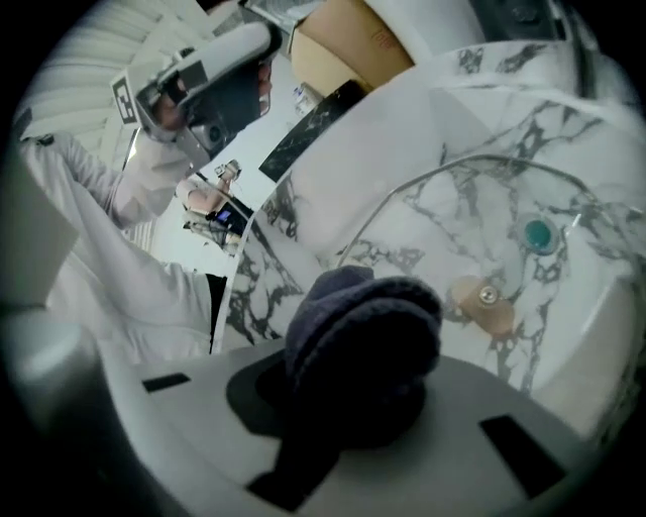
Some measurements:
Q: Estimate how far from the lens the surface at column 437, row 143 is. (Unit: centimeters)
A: 19.2 cm.
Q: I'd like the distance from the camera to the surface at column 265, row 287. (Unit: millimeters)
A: 144 mm.
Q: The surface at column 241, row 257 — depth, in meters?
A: 0.141 m.
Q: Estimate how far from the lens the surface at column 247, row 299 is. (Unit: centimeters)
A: 11.8 cm.
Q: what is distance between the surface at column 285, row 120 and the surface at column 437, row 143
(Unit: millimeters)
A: 1203 mm.
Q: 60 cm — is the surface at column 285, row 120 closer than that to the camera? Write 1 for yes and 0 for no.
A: 0
